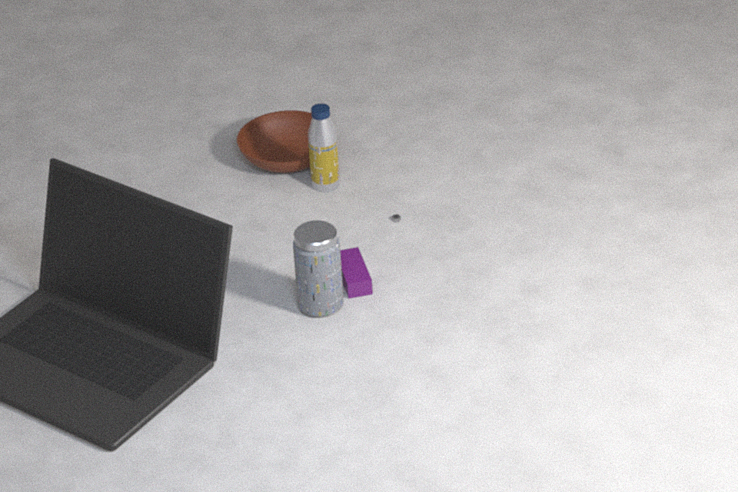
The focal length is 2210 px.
Q1. 20 ft: is the jar seen at (x=317, y=268) farther than that from the camera? Yes or no?
A1. no

Q2. Estimate the distance between the camera and the block seen at (x=355, y=274). Report lengths in feet.
A2. 10.9

Q3. How far away from the viewer does the laptop seen at (x=114, y=308) sit? Report lengths in feet.
A3. 10.8

